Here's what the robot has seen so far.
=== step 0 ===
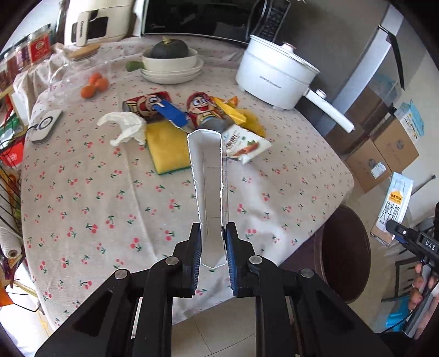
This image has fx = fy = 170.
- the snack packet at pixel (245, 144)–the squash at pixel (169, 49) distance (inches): 12.3
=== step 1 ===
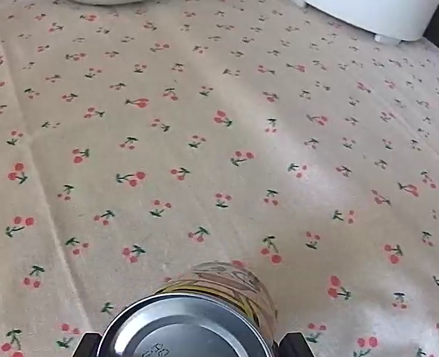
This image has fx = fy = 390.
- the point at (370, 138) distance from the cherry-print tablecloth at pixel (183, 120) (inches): 5.7
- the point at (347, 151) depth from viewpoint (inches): 10.7
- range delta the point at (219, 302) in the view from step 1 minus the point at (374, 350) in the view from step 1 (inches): -3.5
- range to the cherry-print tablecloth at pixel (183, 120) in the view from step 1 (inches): 10.9
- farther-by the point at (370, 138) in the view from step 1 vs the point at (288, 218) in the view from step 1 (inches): 2.0
